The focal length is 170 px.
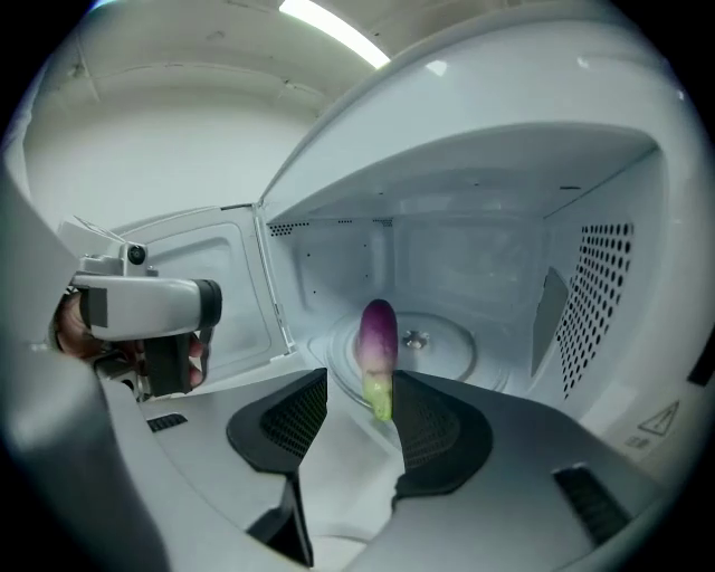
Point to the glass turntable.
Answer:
(453, 348)

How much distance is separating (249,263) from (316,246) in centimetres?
11.0

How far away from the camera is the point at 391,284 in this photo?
1.297 feet

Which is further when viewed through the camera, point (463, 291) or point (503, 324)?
point (463, 291)

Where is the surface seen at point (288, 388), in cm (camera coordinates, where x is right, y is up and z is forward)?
(-3.6, -5.3, 7.7)

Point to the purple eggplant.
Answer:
[378,336]

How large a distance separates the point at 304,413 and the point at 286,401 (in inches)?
0.80

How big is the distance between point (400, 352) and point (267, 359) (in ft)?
0.699

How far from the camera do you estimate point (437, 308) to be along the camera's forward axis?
0.299 meters

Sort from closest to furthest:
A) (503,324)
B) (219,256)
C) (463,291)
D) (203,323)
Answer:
(203,323) → (219,256) → (503,324) → (463,291)

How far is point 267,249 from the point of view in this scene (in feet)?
0.692

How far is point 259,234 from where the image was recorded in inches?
7.96

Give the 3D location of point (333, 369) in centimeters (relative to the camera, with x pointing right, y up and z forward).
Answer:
(-2.9, -9.7, 18.5)

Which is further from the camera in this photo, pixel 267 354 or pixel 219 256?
pixel 267 354

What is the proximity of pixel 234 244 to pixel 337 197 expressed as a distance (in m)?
0.174

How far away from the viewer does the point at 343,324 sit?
289 mm

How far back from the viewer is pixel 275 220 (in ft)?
0.613

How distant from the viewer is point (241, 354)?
22.4 centimetres

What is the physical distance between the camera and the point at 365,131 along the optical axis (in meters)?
0.049
